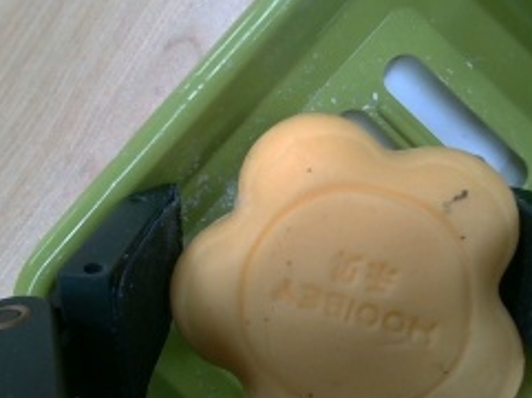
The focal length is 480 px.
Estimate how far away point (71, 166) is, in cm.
12.6
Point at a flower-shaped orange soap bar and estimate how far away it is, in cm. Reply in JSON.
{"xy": [336, 301], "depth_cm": 6.5}
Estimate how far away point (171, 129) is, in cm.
8.6
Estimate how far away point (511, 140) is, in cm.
11.0
